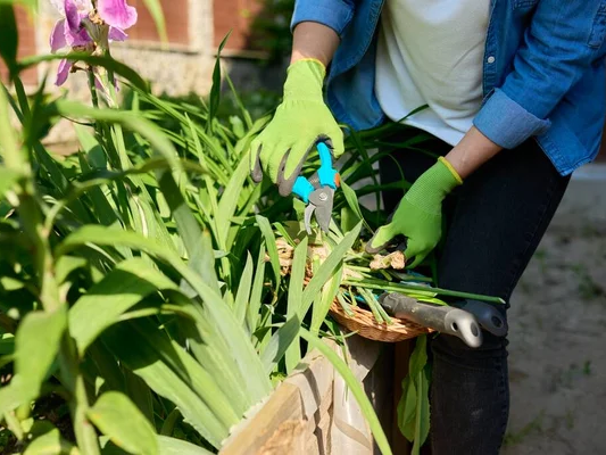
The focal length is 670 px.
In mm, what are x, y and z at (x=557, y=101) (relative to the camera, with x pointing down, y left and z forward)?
(-220, -445, 1173)

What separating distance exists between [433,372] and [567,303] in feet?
6.02

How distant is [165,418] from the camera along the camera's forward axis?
3.16ft

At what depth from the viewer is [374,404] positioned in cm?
127

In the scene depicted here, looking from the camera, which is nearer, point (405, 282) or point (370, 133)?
point (405, 282)

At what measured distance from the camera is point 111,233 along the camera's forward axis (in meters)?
0.57

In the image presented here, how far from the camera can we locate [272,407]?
800 mm

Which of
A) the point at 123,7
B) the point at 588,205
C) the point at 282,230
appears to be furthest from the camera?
the point at 588,205

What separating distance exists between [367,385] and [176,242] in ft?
1.46

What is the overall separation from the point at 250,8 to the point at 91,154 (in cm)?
710

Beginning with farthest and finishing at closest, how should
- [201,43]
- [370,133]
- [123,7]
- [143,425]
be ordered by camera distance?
[201,43] > [370,133] > [123,7] > [143,425]

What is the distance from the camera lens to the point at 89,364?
0.79m

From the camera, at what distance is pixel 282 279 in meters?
1.15

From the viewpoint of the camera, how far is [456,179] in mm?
1206

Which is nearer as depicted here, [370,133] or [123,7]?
[123,7]

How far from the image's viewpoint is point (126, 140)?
1504 millimetres

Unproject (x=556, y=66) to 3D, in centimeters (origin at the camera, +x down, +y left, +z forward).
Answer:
(-27, -43, 113)

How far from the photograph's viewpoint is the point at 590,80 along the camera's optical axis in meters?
1.25

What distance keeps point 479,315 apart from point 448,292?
6cm

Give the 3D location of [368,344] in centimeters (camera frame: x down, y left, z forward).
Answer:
(21, -12, 122)

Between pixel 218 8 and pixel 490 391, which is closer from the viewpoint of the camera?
pixel 490 391

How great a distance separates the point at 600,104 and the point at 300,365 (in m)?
0.78

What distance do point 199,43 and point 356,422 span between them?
6.41 meters
